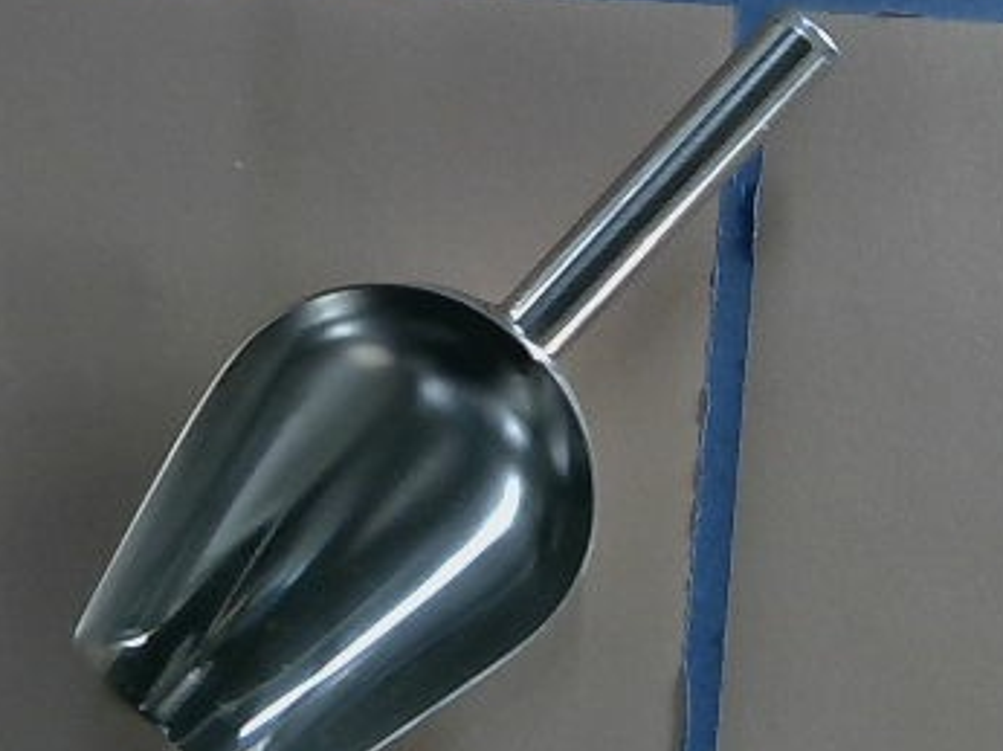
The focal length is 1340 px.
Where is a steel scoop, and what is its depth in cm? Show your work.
Location: (358, 552)
Edges: (154, 723), (833, 45)
Size in pixels = √((833 - 154)² + (723 - 45)²) = 960 px
Real size ≈ 23.6 cm
Depth = focal length × real size / size in pixels = 1340 × 23.6 / 960 = 32.9 cm
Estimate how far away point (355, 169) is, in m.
0.36
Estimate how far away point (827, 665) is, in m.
0.35
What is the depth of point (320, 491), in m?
0.33
